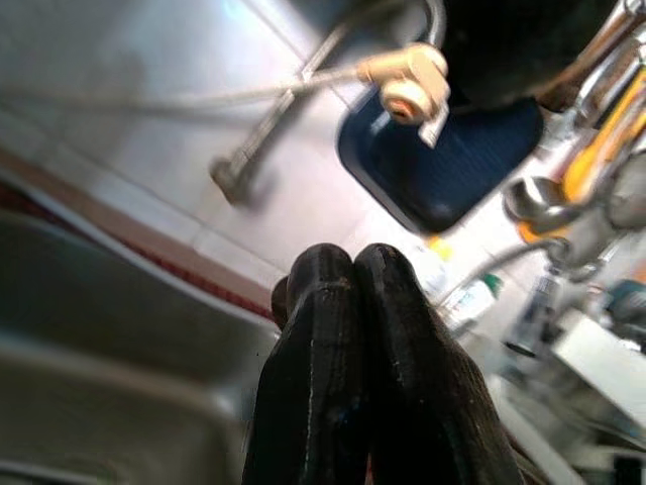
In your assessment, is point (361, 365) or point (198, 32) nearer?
point (361, 365)

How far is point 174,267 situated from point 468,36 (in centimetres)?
38.2

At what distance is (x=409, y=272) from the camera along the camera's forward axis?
8.4cm

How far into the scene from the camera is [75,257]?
378mm

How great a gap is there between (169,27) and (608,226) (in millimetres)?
839

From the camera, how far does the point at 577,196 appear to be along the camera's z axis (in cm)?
66.3

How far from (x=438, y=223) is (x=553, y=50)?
0.280 meters

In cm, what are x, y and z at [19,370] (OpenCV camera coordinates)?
(-29.5, 12.4, 38.8)

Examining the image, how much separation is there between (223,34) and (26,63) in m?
0.182

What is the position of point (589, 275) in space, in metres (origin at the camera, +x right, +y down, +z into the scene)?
(0.574, 0.072, 0.861)

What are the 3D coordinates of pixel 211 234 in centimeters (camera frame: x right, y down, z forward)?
(-14.6, -0.9, 52.1)

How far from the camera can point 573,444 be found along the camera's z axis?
0.724m

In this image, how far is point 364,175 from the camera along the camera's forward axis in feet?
1.793

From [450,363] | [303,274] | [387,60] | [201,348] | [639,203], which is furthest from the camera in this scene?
[639,203]

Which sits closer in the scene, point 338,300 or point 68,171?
point 338,300

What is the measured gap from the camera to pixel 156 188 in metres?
0.465

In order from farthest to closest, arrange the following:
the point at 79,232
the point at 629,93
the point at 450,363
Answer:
the point at 629,93 → the point at 79,232 → the point at 450,363

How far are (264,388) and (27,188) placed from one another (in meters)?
0.391

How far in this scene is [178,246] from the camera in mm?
497

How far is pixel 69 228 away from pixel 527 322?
0.556 meters

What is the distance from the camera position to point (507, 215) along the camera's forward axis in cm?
70.5

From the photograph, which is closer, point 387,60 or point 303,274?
point 303,274

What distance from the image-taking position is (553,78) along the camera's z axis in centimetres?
44.3
